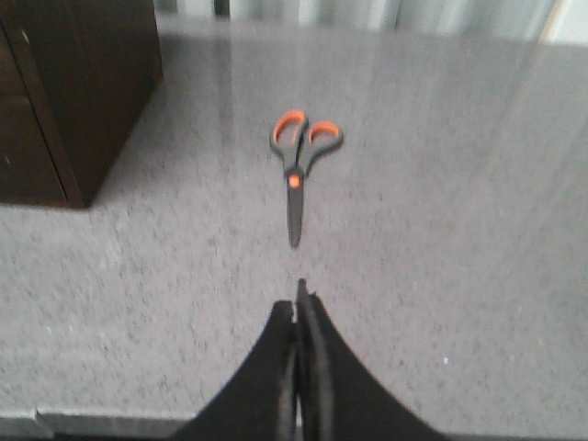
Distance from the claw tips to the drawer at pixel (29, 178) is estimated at 336 mm.
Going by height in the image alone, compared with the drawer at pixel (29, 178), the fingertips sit lower.
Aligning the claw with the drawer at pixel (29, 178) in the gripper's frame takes 216 mm left and 35 mm down.
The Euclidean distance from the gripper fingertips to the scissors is 374 mm.
